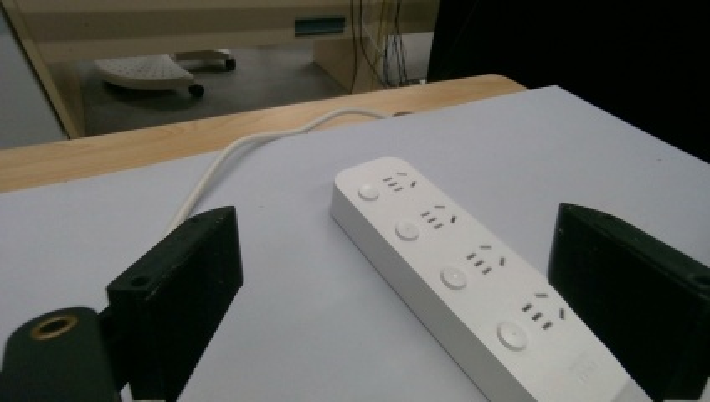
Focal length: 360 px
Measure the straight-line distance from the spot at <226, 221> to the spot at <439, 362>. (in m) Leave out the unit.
0.161
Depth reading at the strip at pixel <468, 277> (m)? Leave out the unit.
0.210
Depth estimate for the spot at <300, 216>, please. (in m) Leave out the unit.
0.274
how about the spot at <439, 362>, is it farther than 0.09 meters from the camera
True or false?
true
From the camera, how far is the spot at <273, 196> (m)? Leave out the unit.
0.288
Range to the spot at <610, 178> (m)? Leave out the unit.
0.359
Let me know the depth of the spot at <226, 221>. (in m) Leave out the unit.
0.090
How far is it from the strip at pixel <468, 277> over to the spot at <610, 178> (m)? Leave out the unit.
0.250
